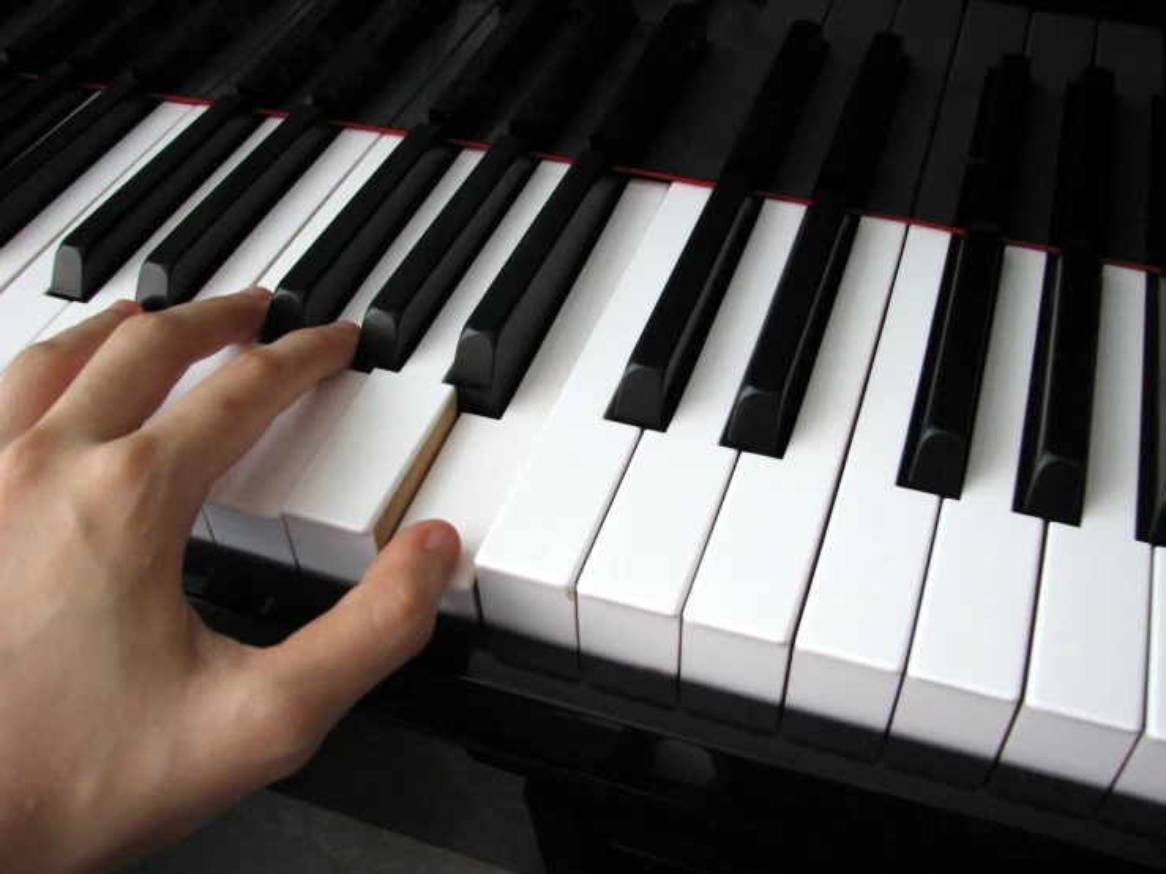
Prompt: I'm curious how wide the white key located at (x=1095, y=584) is.
(a) 0.5 inches
(b) 4.4 inches
(c) 1.0 inches
(d) 2.1 inches
Response: c

